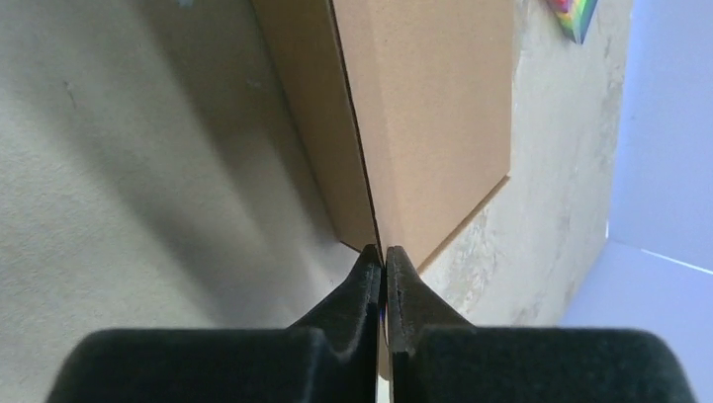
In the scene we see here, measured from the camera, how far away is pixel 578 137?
0.460 metres

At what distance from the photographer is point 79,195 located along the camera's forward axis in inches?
5.55

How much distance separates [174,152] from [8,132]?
45 mm

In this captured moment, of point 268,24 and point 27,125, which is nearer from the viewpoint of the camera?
point 27,125

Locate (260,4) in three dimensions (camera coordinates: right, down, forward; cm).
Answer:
(-3.4, -7.1, 15.8)

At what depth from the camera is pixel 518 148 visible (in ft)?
1.180

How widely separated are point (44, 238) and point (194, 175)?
0.050 meters

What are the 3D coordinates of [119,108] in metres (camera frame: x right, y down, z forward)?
(-0.075, -0.030, 0.142)

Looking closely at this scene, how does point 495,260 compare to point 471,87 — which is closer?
point 471,87

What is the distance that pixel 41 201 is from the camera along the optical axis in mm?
134

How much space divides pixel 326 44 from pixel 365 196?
62mm

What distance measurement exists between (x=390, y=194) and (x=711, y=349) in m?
0.667

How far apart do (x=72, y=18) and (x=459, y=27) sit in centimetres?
13.8

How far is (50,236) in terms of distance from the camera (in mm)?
139

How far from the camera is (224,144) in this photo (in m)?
0.171

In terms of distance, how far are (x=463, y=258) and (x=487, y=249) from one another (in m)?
0.042

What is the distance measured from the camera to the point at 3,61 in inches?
4.72

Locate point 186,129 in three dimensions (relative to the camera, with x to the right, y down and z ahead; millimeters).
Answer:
(-60, -26, 158)

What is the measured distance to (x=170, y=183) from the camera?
0.160 m

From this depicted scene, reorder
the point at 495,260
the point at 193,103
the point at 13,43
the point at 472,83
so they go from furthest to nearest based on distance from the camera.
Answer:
the point at 495,260, the point at 472,83, the point at 193,103, the point at 13,43

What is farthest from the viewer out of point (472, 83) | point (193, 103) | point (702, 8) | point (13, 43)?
point (702, 8)

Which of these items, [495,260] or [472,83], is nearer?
[472,83]

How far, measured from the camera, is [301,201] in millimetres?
206
